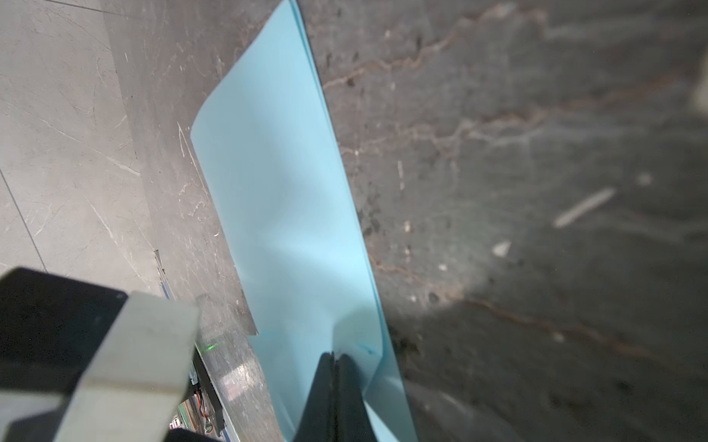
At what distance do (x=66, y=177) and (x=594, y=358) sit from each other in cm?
70.0

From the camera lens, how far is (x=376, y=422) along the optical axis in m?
0.086

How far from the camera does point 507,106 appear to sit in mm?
44

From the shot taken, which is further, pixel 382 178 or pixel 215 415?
pixel 215 415

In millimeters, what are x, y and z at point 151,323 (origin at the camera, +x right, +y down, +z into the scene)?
(-56, 26, 67)

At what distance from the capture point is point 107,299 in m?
0.065

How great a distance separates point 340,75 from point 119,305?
83 mm

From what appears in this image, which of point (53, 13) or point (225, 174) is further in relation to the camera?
point (53, 13)

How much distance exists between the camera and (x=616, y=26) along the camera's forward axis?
0.034m

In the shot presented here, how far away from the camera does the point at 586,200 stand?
0.132 feet

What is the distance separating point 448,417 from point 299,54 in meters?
0.102

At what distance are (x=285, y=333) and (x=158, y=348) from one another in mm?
70

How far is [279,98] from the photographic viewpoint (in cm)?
8.6

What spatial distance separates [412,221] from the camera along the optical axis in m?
0.062

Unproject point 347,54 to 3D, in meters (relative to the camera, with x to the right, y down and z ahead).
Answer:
(-0.002, -0.039, 0.063)

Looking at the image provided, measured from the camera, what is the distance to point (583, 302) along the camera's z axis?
0.043m
